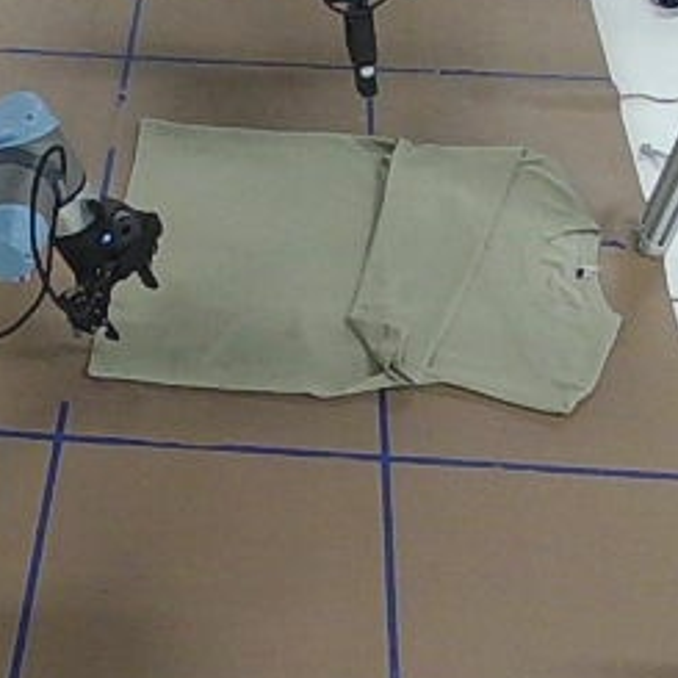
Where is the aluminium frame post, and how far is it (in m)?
(654, 220), 1.383 m
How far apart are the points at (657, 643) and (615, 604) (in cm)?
5.7
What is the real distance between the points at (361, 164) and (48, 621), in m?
0.871
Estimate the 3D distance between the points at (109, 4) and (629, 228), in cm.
97.3
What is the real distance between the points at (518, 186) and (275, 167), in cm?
36.3
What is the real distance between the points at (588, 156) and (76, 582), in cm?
104.9
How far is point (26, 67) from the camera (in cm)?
169.6
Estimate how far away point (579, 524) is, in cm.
118.6
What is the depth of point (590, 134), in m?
1.592
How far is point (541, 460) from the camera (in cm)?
123.0
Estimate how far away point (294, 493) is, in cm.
120.5
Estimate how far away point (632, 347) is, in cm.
134.0
